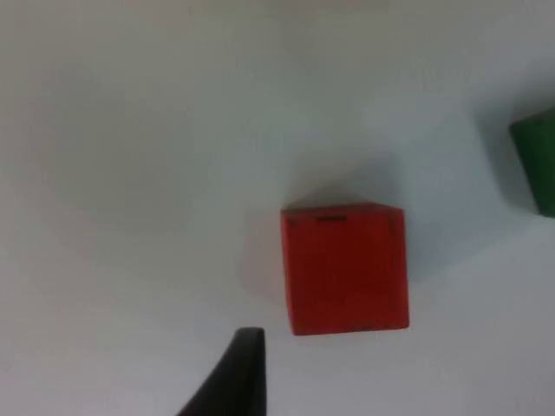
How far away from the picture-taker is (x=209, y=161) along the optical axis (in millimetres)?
257

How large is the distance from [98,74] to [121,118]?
0.02 meters

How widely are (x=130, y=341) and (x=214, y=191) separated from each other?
8.6 centimetres

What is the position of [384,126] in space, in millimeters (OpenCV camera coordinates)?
(50, -44, 257)

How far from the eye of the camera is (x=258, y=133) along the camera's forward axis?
0.842ft

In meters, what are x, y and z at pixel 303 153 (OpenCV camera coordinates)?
(0.011, -0.031, 0.258)

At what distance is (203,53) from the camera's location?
0.25m

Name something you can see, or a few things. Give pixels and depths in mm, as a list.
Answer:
- red cube (346,268): 212 mm

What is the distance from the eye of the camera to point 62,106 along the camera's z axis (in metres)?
0.25

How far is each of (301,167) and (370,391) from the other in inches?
4.62

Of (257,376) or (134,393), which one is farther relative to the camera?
(134,393)

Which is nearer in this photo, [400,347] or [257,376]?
[257,376]

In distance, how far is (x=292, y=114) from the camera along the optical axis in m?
0.26

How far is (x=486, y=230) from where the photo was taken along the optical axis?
26.2 centimetres

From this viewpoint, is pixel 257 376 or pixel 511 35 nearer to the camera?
pixel 257 376

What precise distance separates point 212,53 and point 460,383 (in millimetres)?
203

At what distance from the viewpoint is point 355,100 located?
10.08 inches

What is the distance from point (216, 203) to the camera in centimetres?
25.9
